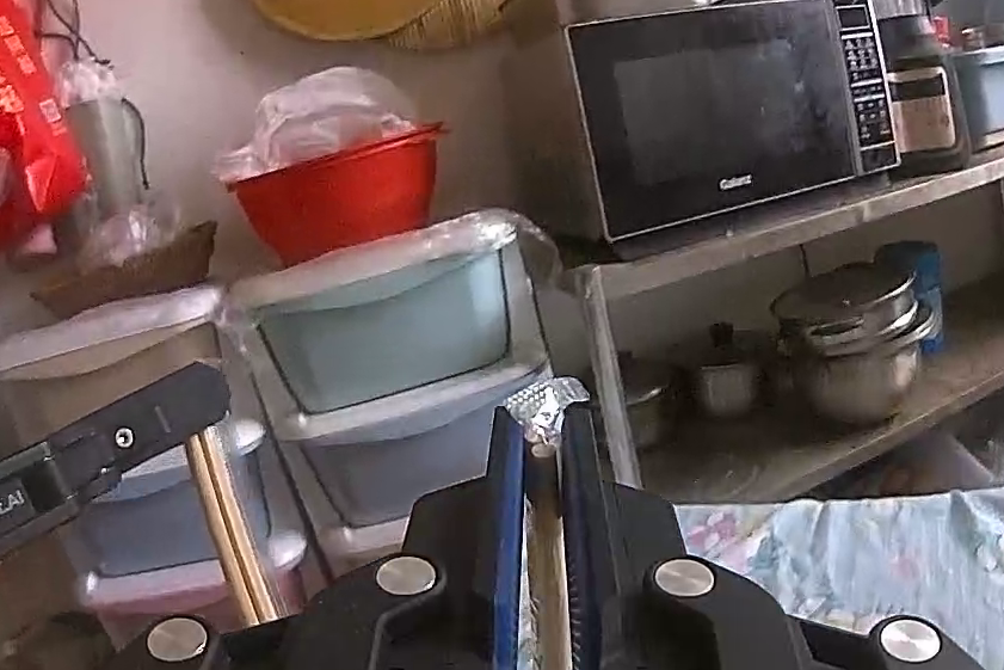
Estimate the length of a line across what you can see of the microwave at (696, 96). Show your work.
Physical size ≈ 25.5 cm
Edges: (682, 10), (716, 216)
Apparent size = sqrt((716 - 682)^2 + (216 - 10)^2) = 209 px
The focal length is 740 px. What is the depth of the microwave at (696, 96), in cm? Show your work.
Distance from the camera = focal length * physical size / apparent size = 740 * 25.5 / 209 = 90.3 cm
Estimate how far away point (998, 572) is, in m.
0.441
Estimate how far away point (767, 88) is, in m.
0.886
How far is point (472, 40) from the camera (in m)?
1.109
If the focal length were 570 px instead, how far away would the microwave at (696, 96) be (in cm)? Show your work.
Distance from the camera = focal length * physical size / apparent size = 570 * 25.5 / 209 = 69.5 cm
